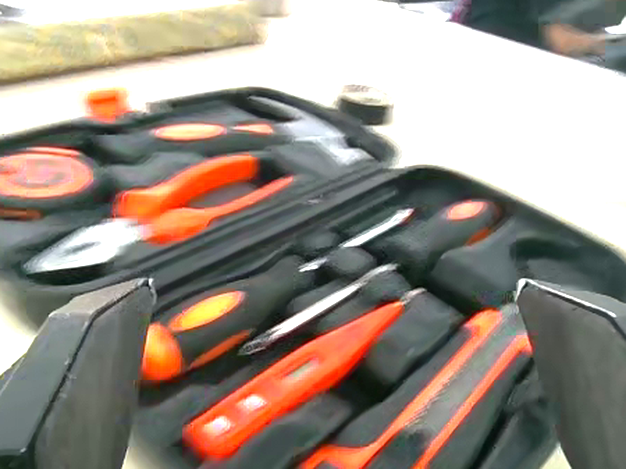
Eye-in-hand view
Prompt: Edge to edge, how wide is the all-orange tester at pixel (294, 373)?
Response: I'd estimate 1.7 cm.

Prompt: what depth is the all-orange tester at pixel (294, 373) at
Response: Roughly 19.5 cm.

